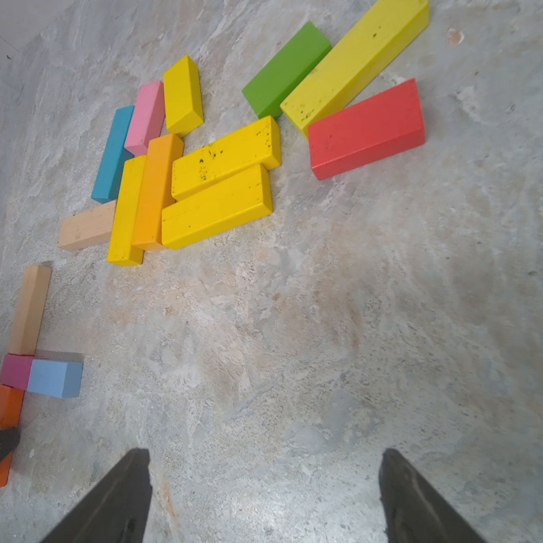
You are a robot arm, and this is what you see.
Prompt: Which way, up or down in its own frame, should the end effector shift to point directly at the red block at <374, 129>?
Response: Up

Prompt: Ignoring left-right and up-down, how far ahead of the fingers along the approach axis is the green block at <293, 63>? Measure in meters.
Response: ~0.19 m

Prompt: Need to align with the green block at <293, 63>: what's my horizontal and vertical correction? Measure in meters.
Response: 0.02 m to the right, then 0.12 m up

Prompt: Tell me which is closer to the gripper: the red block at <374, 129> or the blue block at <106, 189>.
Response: The red block

